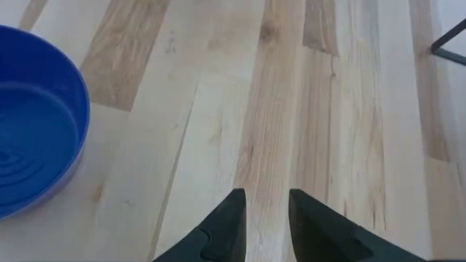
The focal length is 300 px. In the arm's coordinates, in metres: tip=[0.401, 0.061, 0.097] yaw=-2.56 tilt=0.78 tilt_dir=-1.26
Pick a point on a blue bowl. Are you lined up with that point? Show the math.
Blue bowl: at (17, 107)
Going straight down, the gripper lands at: (214, 229)
Offset right in the picture: about -0.138 m
Offset up in the picture: about 0.076 m
Picture right, in the arm's axes = (cos(yaw), sin(yaw)) = (cos(-2.56), sin(-2.56)) = (-0.836, -0.549)
Picture up, in the arm's axes = (-sin(yaw), cos(yaw)) = (0.549, -0.836)
Move = offset right * picture right + offset up * picture up = -0.138 * (-0.836, -0.549) + 0.076 * (0.549, -0.836) = (0.157, 0.012) m
Target = tip + move = (0.401, 0.061) + (0.157, 0.012) = (0.558, 0.073) m
Length of the move = sqrt(0.157^2 + 0.012^2) = 0.157 m
Lined up (within 0.02 m)? 0.157 >= 0.02, so no
